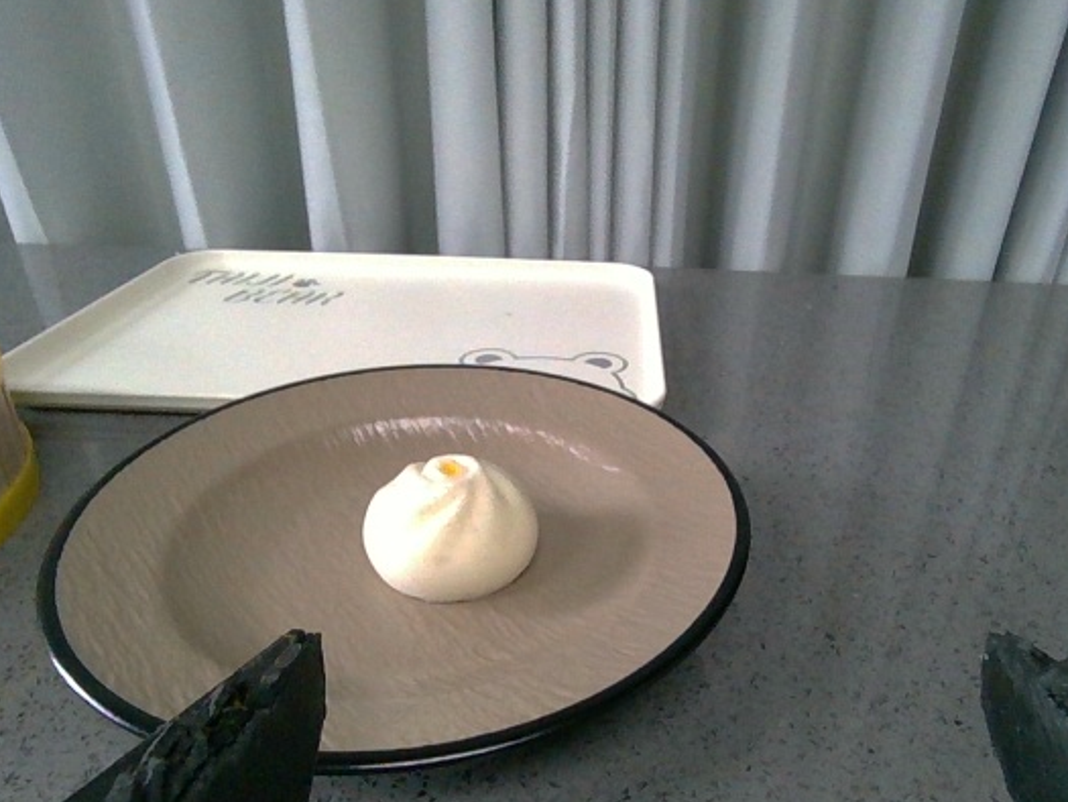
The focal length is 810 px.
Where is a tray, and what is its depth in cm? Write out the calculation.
Pixel: (218, 326)
Edges: (43, 332), (657, 326)
Apparent span = sqrt((657 - 43)^2 + (332 - 326)^2) = 614 px
Real span ≈ 38.6 cm
Depth = focal length * real span / apparent span = 810 * 38.6 / 614 = 50.9 cm
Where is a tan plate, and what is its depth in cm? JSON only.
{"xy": [218, 540], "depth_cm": 28.3}
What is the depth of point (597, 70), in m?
0.610
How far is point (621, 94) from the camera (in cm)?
62.0
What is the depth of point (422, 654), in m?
0.247
